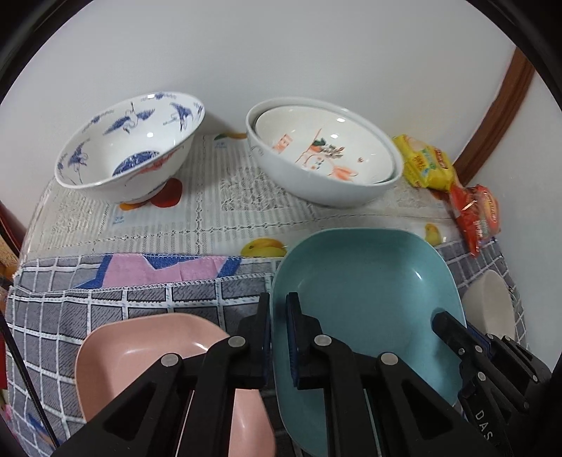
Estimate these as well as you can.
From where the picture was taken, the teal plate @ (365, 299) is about 14.6 centimeters away.
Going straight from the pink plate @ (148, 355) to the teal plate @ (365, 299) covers 17.1 centimeters.
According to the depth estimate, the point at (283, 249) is 19.9 centimeters from the camera.
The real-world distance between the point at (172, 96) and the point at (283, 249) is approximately 24.0 centimeters.
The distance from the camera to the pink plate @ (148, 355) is 12.8 centimeters.
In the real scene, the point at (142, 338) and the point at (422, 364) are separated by 21.0 centimeters, point to point.
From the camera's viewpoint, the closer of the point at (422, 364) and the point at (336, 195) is the point at (422, 364).
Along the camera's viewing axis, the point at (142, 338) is 12.7 centimeters out.
